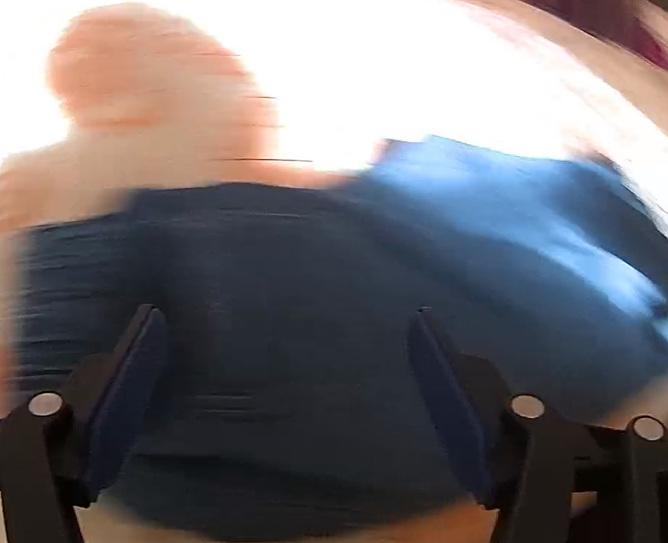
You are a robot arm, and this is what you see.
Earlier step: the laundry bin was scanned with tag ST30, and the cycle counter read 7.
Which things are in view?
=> A blue piece of fabric, a brightly lit surface and the two fingers of a gripper are in view.
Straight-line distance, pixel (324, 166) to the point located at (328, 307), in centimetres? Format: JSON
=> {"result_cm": 12.7}
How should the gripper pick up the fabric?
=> Pinch a fold and lift gently.
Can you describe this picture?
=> A blurry view from above shows a dark blue, crumpled piece of fabric on a brightly lit surface, with a gripper's two dark fingers over it.
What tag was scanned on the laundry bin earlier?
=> ST30
